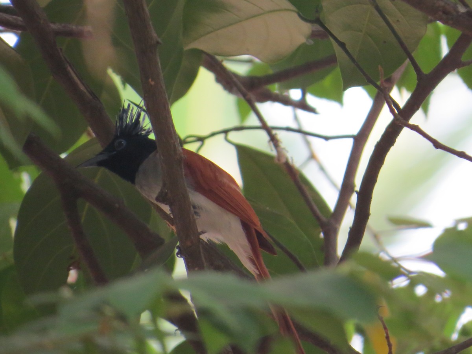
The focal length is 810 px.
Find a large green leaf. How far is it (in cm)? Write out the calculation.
Location: (56, 238)
Opposite edges: (16, 263), (135, 191)
Span in the image = √((135 − 16)² + (263 − 191)²) = 139 px
Physical span ≈ 8.5 cm
Depth = focal length × physical span ÷ span in the image = 810 × 8.5 ÷ 139 = 49.5 cm
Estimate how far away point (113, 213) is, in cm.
46.3
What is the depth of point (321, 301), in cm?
27.1
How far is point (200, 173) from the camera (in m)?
0.534
